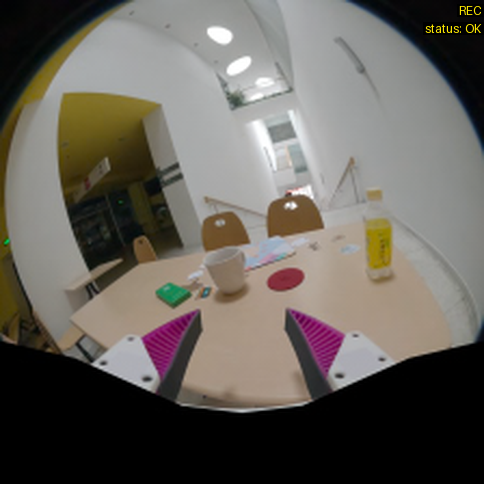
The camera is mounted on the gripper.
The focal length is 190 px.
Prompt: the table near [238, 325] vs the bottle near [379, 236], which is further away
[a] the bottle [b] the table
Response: b

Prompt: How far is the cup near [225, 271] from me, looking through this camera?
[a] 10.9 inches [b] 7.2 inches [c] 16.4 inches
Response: c

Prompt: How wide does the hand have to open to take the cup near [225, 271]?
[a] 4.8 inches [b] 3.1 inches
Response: b

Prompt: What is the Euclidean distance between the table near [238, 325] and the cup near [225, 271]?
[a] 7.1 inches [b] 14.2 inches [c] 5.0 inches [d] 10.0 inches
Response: c

